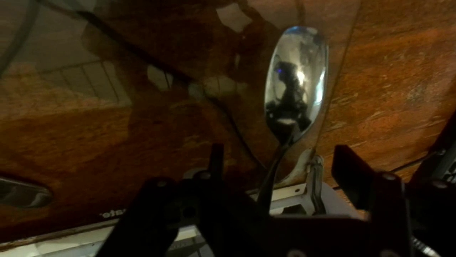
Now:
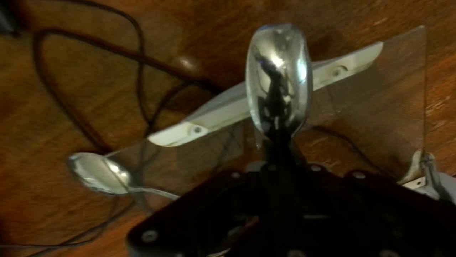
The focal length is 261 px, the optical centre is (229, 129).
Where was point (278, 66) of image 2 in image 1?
moved
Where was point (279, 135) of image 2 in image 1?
moved
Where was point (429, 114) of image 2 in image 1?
[332, 108]
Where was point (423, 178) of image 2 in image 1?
[303, 185]
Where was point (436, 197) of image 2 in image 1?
[311, 211]
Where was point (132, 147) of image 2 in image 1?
out of view
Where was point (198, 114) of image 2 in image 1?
out of view
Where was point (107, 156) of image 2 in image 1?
out of view
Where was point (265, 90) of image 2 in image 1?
moved
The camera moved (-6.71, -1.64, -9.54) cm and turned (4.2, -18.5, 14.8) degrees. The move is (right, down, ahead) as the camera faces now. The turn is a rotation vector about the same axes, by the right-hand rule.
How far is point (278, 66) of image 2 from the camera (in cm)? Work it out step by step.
Match in image 1: it moved, so can't triangulate
Depth by eye ≈ 13.6 cm
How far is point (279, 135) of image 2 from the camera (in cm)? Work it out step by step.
Match in image 1: it moved, so can't triangulate
Depth by eye ≈ 15.5 cm
